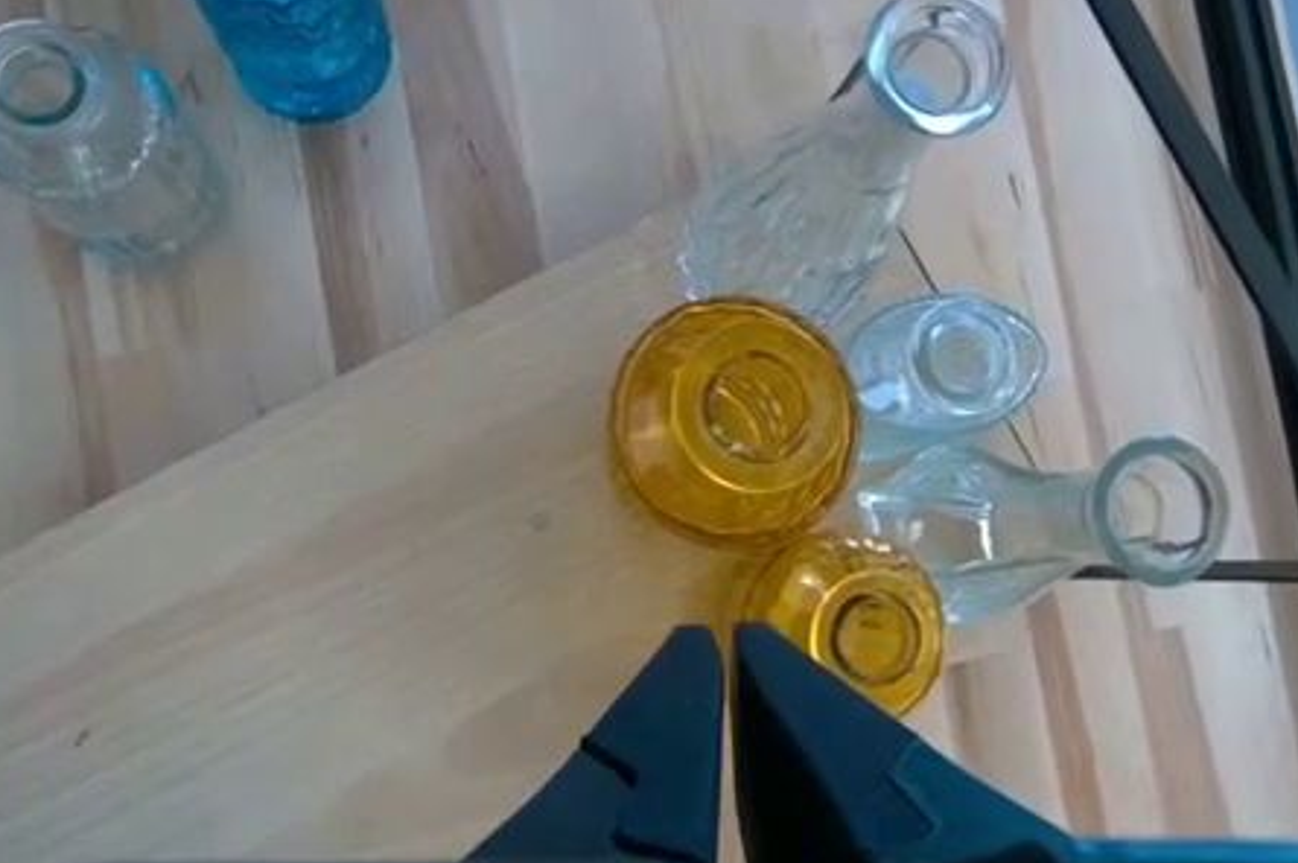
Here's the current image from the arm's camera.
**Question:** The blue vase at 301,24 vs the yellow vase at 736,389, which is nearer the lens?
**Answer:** yellow vase

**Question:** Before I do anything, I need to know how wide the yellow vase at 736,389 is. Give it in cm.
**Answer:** 6.8

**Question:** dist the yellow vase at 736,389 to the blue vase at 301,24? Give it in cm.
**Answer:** 19.9

